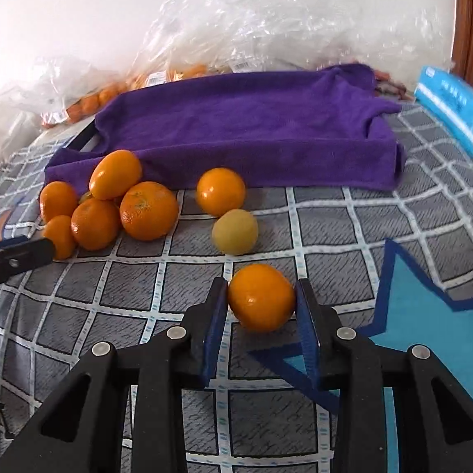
(1) Toward the purple towel at <278, 128>: must the blue tissue pack shift left or right in the frame?
Solution: left
(2) Which direction, right or left, would a robot push the small yellow fruit at <235, 233> to get it to the blue tissue pack?
Solution: right
(3) On the screen, to get to the blue tissue pack, which vertical direction does the small yellow fruit at <235, 233> need to take?
Solution: up
(4) Is the small yellow fruit at <235, 233> more than 4 cm wide from edge to edge?
Solution: no
(5) On screen, must the purple towel at <278, 128> move down or up to reach the small yellow fruit at <235, 233>?
Solution: down
(6) If the robot picked up the small yellow fruit at <235, 233> and set it down at the purple towel at <278, 128>, would the object move farther from the camera or closer to the camera?
Solution: farther
